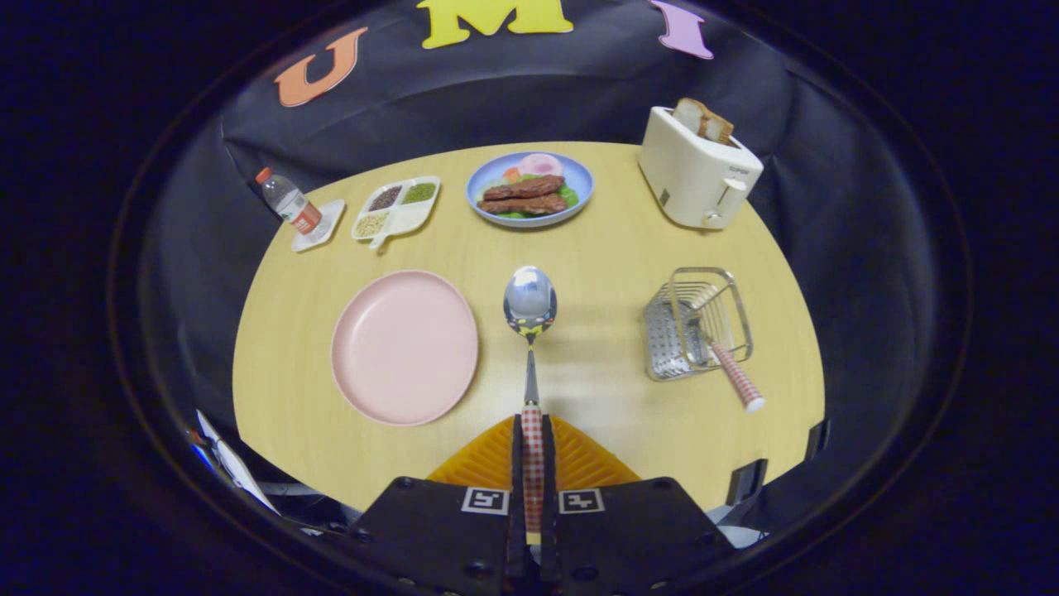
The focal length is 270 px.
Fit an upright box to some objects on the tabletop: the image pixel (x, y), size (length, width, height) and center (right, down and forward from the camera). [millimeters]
- pink plate: [404, 349], [220, 209, 21], [-166, 68, 297] mm

